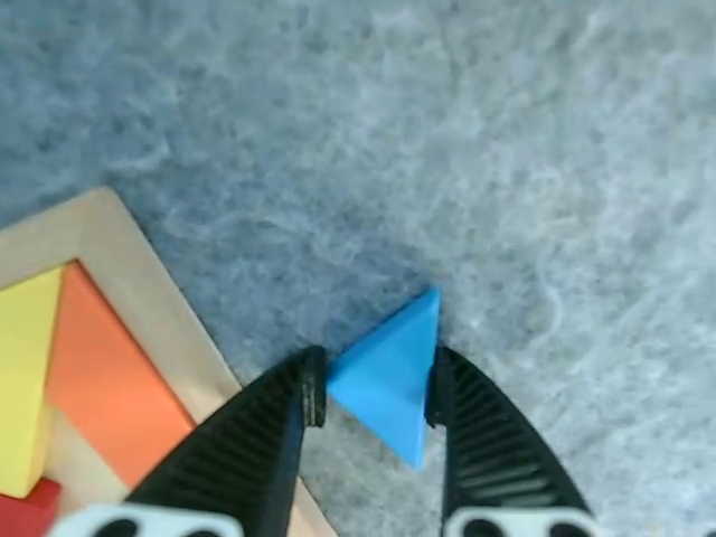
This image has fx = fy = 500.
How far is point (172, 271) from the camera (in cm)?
10.8
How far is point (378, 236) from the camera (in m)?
0.10
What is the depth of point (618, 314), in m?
0.11
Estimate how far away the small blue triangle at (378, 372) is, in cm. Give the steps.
Actual span ≈ 2.2 cm
Endpoints: (329, 367), (428, 378)
Span in the image = √((428 − 329)² + (378 − 367)²) = 100 px
Depth = focal length × actual span ÷ span in the image = 500 × 2.2 ÷ 100 = 11.0 cm
